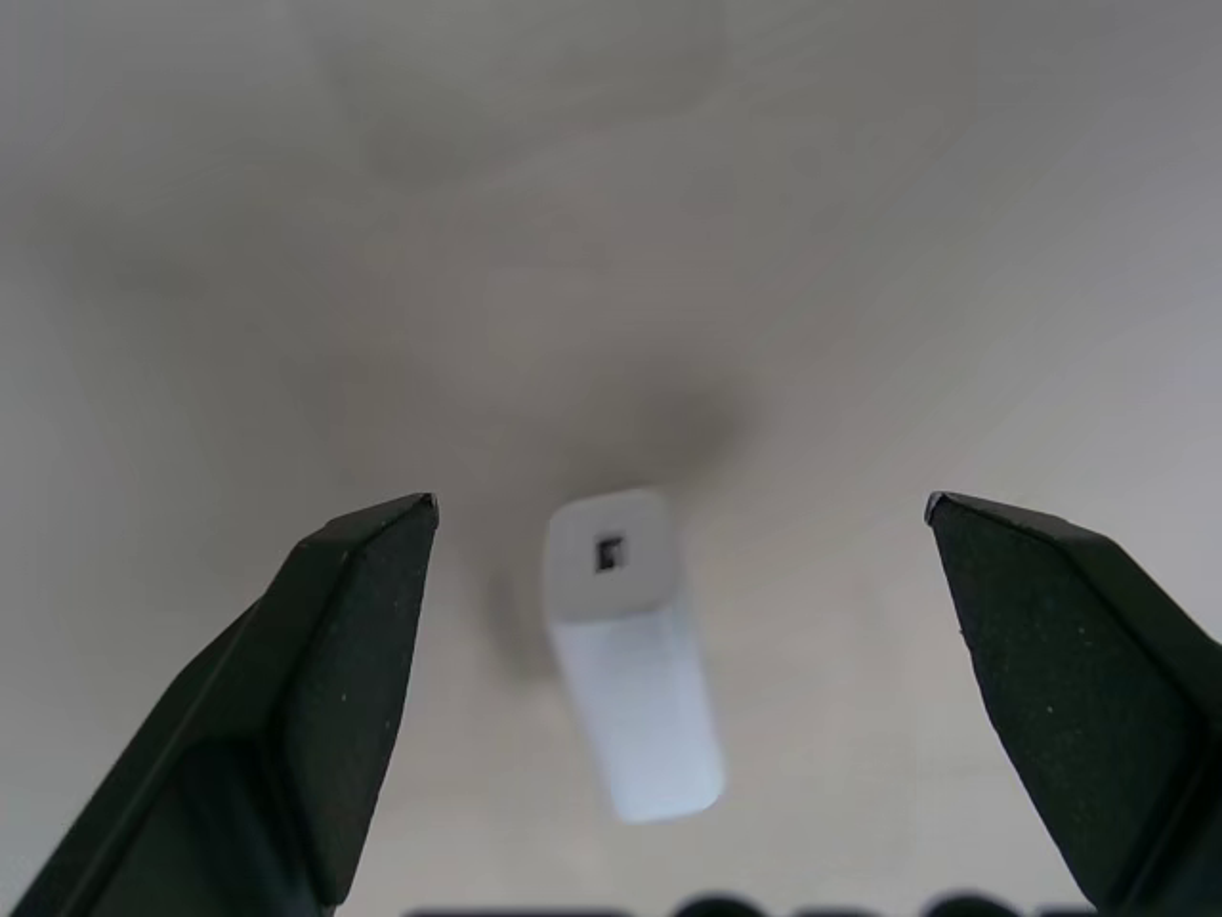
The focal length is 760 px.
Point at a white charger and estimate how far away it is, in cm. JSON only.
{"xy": [631, 658], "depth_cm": 11.7}
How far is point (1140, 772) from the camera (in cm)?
6.5
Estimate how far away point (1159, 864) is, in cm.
6.4
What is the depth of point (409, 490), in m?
0.134
